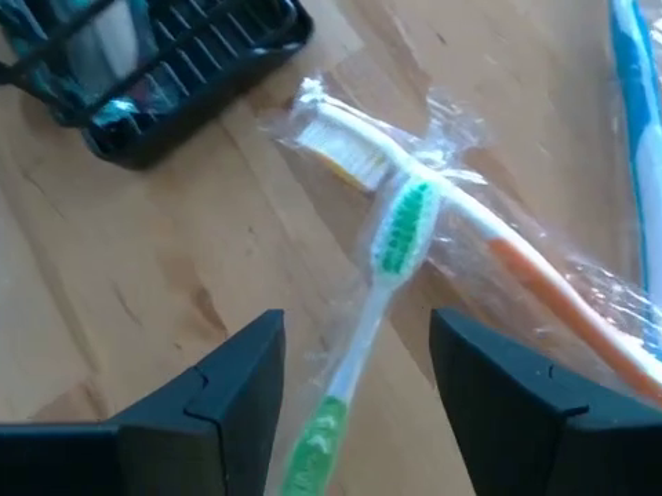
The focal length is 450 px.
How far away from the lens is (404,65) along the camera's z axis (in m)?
0.142

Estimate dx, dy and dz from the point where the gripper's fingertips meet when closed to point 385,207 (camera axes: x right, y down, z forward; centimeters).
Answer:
(0.7, -3.0, 1.9)

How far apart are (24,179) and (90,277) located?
0.160 ft

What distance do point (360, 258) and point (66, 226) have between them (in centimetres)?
10.5

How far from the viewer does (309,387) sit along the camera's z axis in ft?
0.428

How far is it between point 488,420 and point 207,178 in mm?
112

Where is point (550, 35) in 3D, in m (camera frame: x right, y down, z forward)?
(0.067, -0.065, 0.135)

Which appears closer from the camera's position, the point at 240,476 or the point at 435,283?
the point at 240,476

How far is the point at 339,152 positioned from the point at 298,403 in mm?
75

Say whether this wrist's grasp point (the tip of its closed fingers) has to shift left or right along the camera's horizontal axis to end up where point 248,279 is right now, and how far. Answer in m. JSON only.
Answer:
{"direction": "left", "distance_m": 0.034}

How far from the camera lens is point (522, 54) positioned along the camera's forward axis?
0.446ft

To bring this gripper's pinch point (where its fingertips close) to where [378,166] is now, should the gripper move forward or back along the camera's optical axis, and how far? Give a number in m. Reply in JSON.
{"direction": "forward", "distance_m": 0.022}

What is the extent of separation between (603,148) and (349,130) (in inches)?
2.86

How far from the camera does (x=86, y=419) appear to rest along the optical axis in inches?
5.57

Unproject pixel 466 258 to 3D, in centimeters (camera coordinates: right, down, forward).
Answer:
(3.9, 0.3, 12.8)

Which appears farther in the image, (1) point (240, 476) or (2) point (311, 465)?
(2) point (311, 465)

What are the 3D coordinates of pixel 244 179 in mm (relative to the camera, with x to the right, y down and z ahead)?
(-28, -22, 145)

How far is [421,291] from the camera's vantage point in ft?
0.424

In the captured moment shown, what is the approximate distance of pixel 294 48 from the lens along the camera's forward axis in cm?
14.4

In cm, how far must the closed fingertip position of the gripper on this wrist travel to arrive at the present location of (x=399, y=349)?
2.4

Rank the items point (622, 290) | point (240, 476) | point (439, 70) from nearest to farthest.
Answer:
point (240, 476), point (622, 290), point (439, 70)

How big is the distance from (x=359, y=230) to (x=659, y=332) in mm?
82

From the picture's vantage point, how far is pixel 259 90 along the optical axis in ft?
0.491

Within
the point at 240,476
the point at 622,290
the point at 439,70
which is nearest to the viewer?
the point at 240,476

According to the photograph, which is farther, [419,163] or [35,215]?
[35,215]

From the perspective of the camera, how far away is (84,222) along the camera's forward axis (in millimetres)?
154

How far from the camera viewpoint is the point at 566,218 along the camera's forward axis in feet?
0.412
